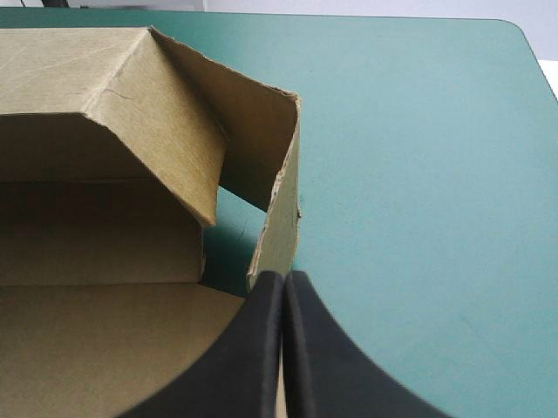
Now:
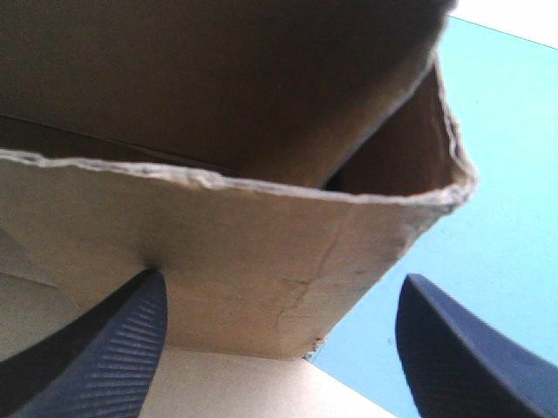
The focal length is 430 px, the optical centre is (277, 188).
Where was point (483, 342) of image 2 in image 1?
on the gripper
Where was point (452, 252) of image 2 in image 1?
[309, 168]
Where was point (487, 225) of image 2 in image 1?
[328, 146]
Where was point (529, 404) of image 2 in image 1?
on the gripper
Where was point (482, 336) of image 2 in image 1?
on the gripper
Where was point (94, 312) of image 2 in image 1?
on the gripper
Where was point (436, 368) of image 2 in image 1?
on the gripper
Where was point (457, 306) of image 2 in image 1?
on the gripper
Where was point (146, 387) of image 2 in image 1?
on the gripper
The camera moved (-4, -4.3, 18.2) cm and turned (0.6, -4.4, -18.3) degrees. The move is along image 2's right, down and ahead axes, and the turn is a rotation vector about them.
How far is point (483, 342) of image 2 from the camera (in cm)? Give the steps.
Same point in image 1: it moves with the camera, so can't triangulate
Depth by eye ~ 8.4 cm
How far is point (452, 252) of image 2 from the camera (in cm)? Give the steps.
Same point in image 1: (309, 168)
Lens distortion: small
Without the rotation = (309, 168) rotated by (-0.6, 4.4, 18.3) degrees = (346, 189)
Parallax in x = 346 - 452 = -106 px
Pixels from centre = 346 - 277 = 69 px
Depth = (focal length * move right - pixels from centre * move ahead) / parallax = (430 * (-4) - 69 * 18.2) / (-106) = (-1720 - 1255.8) / (-106) = -2975.8 / (-106) = 28.1 cm
